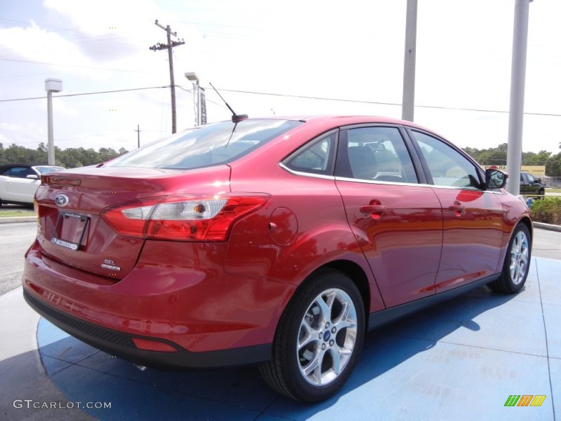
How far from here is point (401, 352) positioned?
327 cm

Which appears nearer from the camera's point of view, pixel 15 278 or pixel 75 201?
pixel 75 201

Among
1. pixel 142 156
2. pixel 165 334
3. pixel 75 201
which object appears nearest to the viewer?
pixel 165 334

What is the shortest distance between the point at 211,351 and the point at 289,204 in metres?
0.80

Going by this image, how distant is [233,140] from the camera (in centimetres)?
279

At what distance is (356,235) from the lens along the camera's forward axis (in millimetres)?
2613

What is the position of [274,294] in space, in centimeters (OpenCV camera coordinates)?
(-3, 40, 216)

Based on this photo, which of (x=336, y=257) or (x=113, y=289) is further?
(x=336, y=257)

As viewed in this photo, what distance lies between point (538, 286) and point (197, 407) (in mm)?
4336

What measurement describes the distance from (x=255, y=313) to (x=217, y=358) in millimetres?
268

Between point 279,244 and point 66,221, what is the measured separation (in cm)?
121

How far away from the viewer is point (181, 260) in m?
1.98

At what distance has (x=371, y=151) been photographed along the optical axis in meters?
3.12

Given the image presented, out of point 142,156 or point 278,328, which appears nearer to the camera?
point 278,328

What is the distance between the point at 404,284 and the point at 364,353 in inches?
24.8

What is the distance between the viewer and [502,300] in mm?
4582

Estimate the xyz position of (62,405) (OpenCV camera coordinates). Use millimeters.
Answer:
(-1249, 1120, 2564)

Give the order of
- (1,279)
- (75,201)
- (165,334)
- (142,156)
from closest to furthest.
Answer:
(165,334) → (75,201) → (142,156) → (1,279)

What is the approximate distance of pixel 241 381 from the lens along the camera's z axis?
284 centimetres

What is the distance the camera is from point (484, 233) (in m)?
3.90

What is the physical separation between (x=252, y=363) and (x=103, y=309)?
2.45 feet

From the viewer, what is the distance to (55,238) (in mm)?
2527

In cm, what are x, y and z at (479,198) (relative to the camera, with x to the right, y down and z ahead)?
(173, -11, 389)
